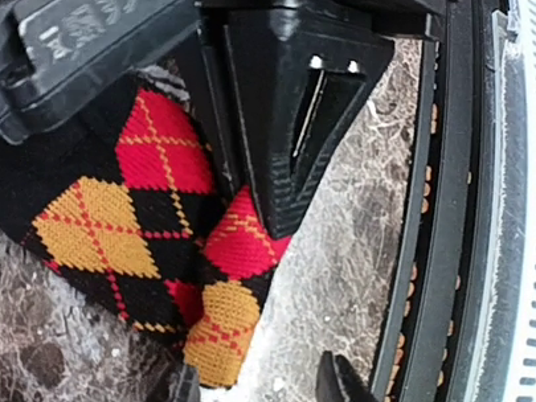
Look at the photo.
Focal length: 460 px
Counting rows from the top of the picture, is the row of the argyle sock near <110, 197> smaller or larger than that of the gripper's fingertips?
smaller
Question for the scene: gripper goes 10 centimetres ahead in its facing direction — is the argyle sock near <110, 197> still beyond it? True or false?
false
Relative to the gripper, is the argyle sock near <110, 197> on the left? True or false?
true
